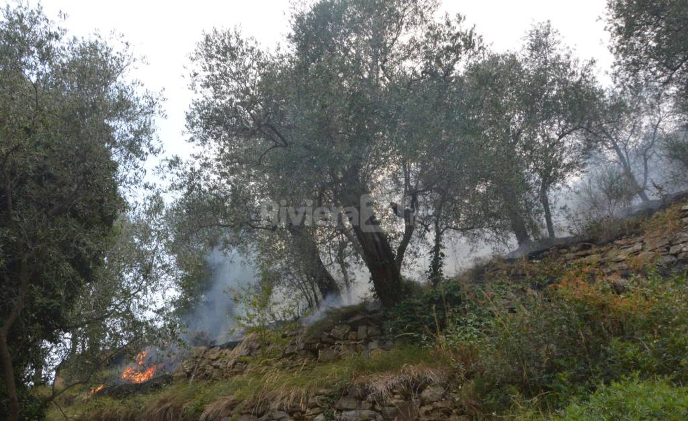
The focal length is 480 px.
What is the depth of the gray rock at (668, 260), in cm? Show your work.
Edges: (657, 262), (677, 259)
Real size ≈ 36.8 cm
Apparent size = √((677 − 657)² + (262 − 259)²) = 20 px
Distance from the camera = focal length × real size ÷ apparent size = 480 × 36.8 ÷ 20 = 883.2 cm
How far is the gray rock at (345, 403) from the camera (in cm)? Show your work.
Edges: (335, 405), (359, 405)
Real size ≈ 37.3 cm
Apparent size = 359 − 335 = 24 px
Distance from the camera = focal length × real size ÷ apparent size = 480 × 37.3 ÷ 24 = 746.0 cm
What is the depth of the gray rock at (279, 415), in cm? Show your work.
Edges: (269, 416), (290, 416)
Real size ≈ 33.0 cm
Apparent size = 290 − 269 = 21 px
Distance from the camera = focal length × real size ÷ apparent size = 480 × 33.0 ÷ 21 = 754.3 cm
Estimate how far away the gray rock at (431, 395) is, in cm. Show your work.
Edges: (420, 394), (443, 394)
Real size ≈ 33.4 cm
Apparent size = 443 − 420 = 23 px
Distance from the camera = focal length × real size ÷ apparent size = 480 × 33.4 ÷ 23 = 697.0 cm
